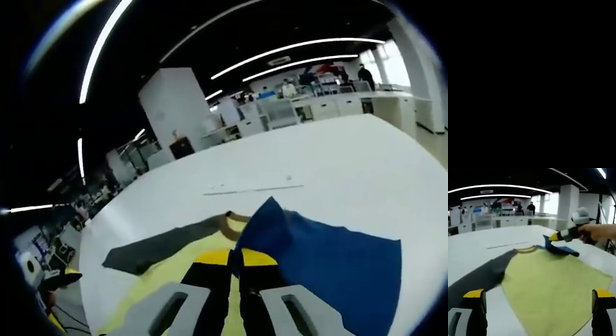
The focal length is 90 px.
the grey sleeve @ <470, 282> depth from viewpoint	23.3 cm
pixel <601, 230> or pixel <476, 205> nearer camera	pixel <601, 230>
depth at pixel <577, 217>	30.9 cm
